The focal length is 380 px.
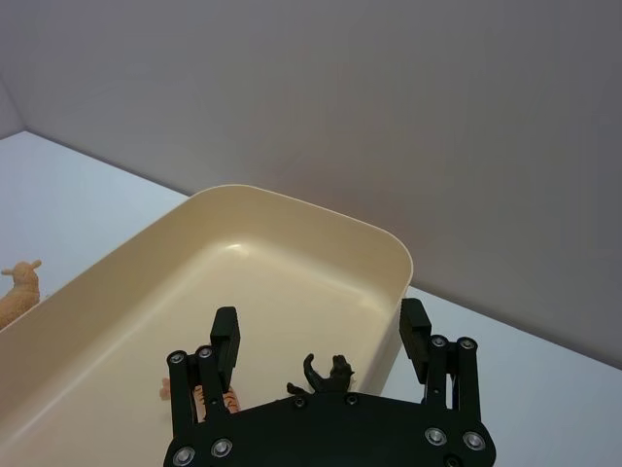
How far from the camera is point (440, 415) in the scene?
108 millimetres

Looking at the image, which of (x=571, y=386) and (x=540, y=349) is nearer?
(x=571, y=386)

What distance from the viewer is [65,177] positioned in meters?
0.575

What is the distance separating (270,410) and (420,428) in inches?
1.68

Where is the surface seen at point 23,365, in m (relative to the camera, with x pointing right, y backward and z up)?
(-0.223, -0.296, -0.102)

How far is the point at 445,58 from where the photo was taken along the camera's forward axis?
259 mm

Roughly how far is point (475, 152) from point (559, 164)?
2.19 inches

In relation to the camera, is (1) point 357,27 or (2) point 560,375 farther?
(2) point 560,375

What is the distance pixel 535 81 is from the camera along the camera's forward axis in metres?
0.240

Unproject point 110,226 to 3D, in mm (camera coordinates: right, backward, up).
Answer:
(-258, -493, 10)

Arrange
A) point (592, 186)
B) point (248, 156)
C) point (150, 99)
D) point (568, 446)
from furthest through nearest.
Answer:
point (150, 99), point (248, 156), point (568, 446), point (592, 186)

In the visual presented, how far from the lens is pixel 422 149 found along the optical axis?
31.1 centimetres

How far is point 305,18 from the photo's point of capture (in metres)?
0.293

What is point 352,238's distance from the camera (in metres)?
0.375

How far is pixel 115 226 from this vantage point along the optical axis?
49.3 cm

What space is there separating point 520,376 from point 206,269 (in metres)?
0.324

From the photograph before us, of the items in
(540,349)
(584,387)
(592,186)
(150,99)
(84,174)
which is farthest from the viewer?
(84,174)

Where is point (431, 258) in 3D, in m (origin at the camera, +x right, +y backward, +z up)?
(0.120, -0.379, -0.024)

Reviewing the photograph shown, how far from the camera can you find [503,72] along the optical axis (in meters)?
0.246

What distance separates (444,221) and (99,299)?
317mm

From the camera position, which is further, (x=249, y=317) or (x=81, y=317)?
(x=249, y=317)

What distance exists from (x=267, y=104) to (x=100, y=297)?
23.4 cm

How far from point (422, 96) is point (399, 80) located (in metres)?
0.021
